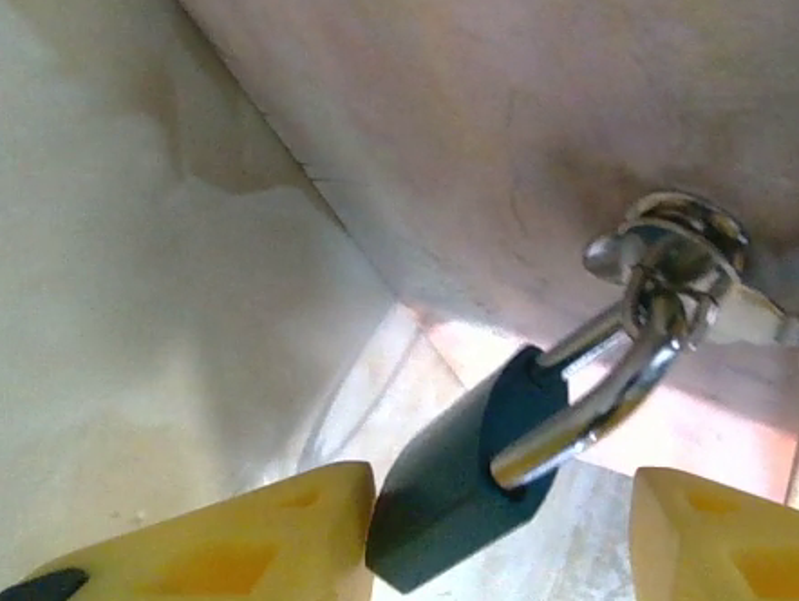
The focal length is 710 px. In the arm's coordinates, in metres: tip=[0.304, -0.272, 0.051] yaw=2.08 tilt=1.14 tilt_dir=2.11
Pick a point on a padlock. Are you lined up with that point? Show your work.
Padlock: at (445, 486)
Spot straight below the gripper: (285, 425)
Offset right in the picture ≈ -0.010 m (measured in the arm's xy plane; from this camera angle, the point appears right of the landing spot)
Offset up in the picture ≈ 0.010 m (measured in the arm's xy plane; from this camera angle, the point appears below the landing spot)
Picture right, in the arm's axes = (cos(yaw), sin(yaw)) = (cos(2.08), sin(2.08)) = (-0.487, 0.873)
Picture up, in the arm's axes = (-sin(yaw), cos(yaw)) = (-0.873, -0.487)
Move = offset right × picture right + offset up × picture up = -0.010 × (-0.487, 0.873) + 0.010 × (-0.873, -0.487) = (-0.004, -0.014) m
New position = tip + move = (0.304, -0.272) + (-0.004, -0.014) = (0.300, -0.286) m
Distance to move = √((-0.004)² + (-0.014)²) = 0.015 m
Lined up (within 0.02 m)? 0.015 < 0.02, so yes
